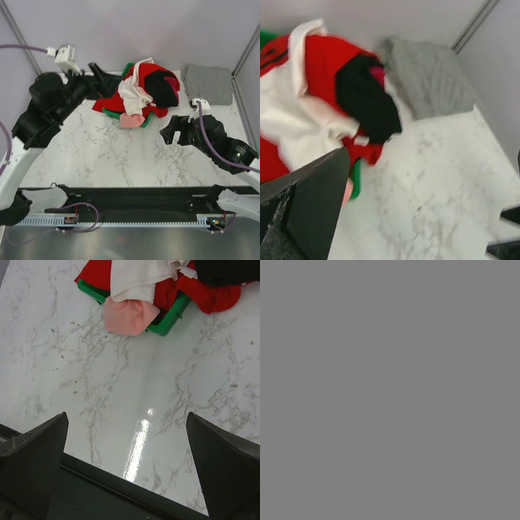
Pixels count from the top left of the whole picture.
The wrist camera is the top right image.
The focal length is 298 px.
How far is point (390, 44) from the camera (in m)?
0.845
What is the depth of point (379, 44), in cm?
87.3
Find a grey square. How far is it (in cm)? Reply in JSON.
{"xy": [427, 75], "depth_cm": 86.3}
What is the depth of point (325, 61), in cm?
53.6
